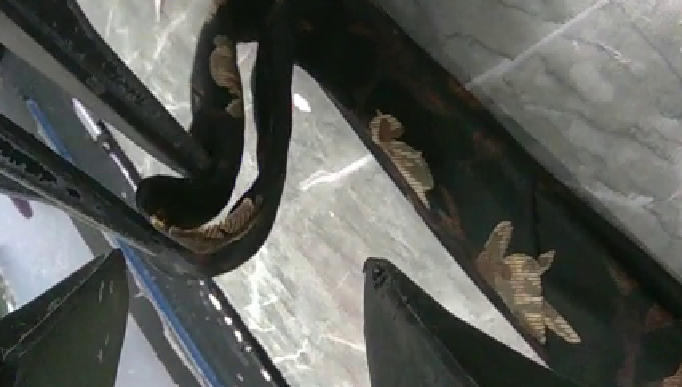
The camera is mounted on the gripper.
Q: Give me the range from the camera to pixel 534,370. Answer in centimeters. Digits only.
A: 8.7
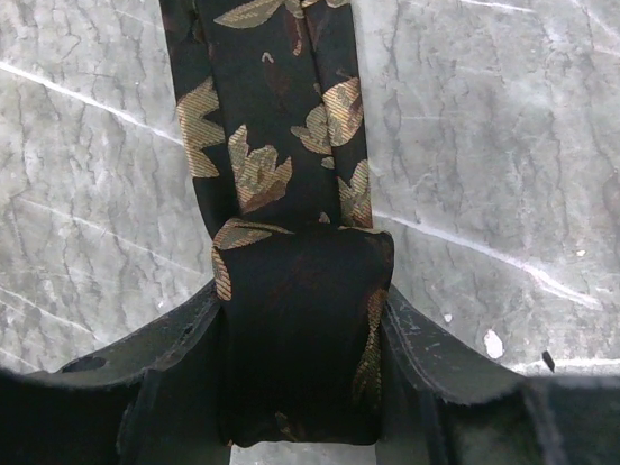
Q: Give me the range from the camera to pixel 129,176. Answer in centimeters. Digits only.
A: 17.3
